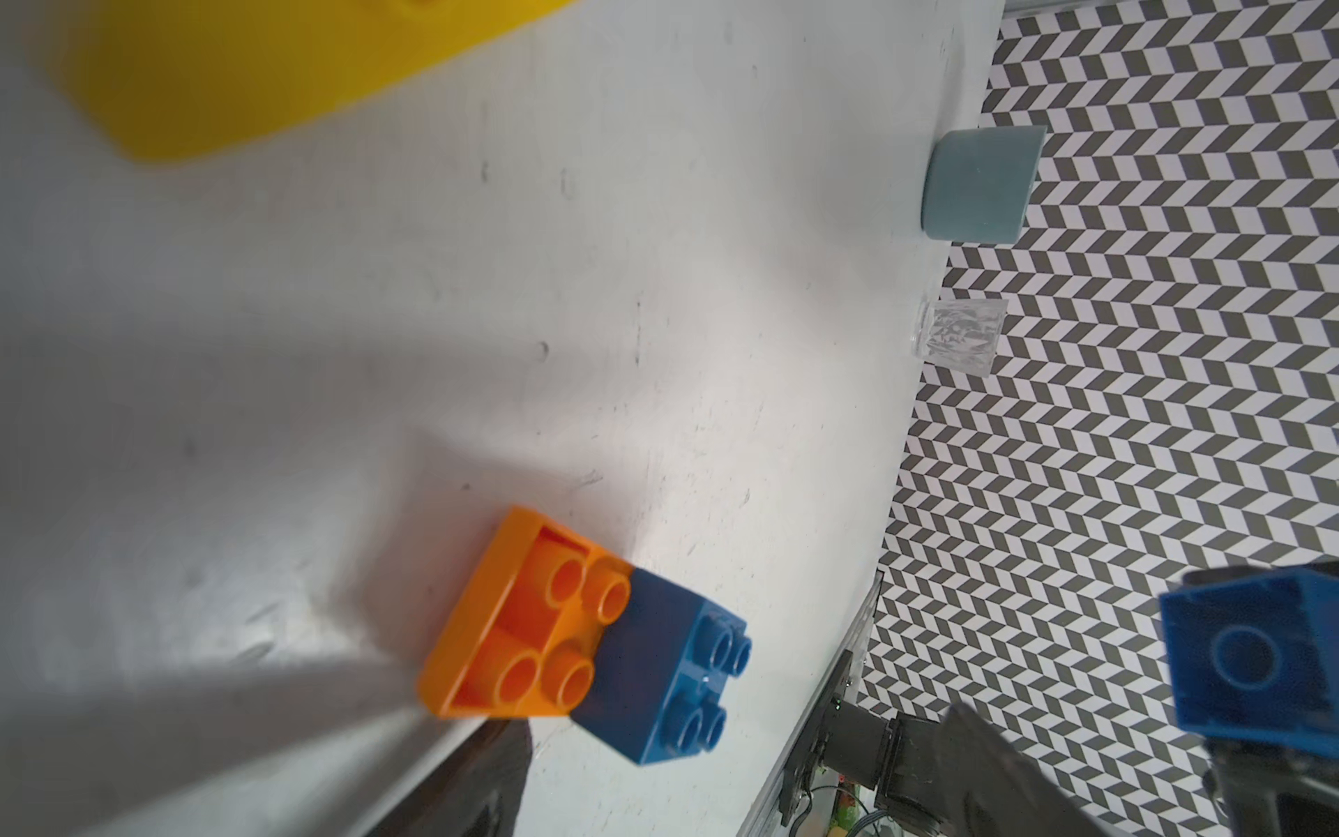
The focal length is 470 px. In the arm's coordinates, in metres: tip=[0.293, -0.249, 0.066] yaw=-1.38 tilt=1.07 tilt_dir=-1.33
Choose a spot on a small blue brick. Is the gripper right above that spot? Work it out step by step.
Small blue brick: pixel (676, 646)
Going straight down, the gripper lands at: (649, 682)
Offset right in the image ≈ 0.007 m
Offset up in the image ≈ 0.004 m
Image right, in the arm's axes = (cos(yaw), sin(yaw)) = (cos(-1.38), sin(-1.38)) = (0.190, -0.982)
Image up, in the arm's axes = (-sin(yaw), cos(yaw)) = (0.982, 0.190)
Move = offset right · image right + offset up · image up = 0.007 · (0.190, -0.982) + 0.004 · (0.982, 0.190) = (0.005, -0.006) m
Goal = tip + move = (0.293, -0.249) + (0.005, -0.006) = (0.298, -0.255) m
Distance to move = √(0.005² + (-0.006)²) = 0.008 m
Lined up (within 0.02 m)? 0.008 < 0.02, so yes
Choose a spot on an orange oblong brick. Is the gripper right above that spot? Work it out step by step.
Orange oblong brick: pixel (509, 664)
Going straight down, the gripper lands at: (649, 682)
Offset right in the image ≈ -0.022 m
Offset up in the image ≈ 0.018 m
Image right, in the arm's axes = (cos(yaw), sin(yaw)) = (cos(-1.38), sin(-1.38)) = (0.190, -0.982)
Image up, in the arm's axes = (-sin(yaw), cos(yaw)) = (0.982, 0.190)
Move = offset right · image right + offset up · image up = -0.022 · (0.190, -0.982) + 0.018 · (0.982, 0.190) = (0.013, 0.025) m
Goal = tip + move = (0.293, -0.249) + (0.013, 0.025) = (0.306, -0.224) m
Distance to move = √(0.013² + 0.025²) = 0.028 m
Lined up (within 0.02 m)? 0.028 ≥ 0.02, so no
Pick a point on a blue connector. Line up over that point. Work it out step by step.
Blue connector: pixel (1252, 632)
Going straight down, the gripper lands at: (649, 682)
Offset right in the image ≈ 0.066 m
Offset up in the image ≈ 0.009 m
Image right, in the arm's axes = (cos(yaw), sin(yaw)) = (cos(-1.38), sin(-1.38)) = (0.190, -0.982)
Image up, in the arm's axes = (-sin(yaw), cos(yaw)) = (0.982, 0.190)
Move = offset right · image right + offset up · image up = 0.066 · (0.190, -0.982) + 0.009 · (0.982, 0.190) = (0.021, -0.063) m
Goal = tip + move = (0.293, -0.249) + (0.021, -0.063) = (0.314, -0.312) m
Distance to move = √(0.021² + (-0.063)²) = 0.066 m
Lined up to begin with (within 0.02 m)? 0.066 ≥ 0.02, so no
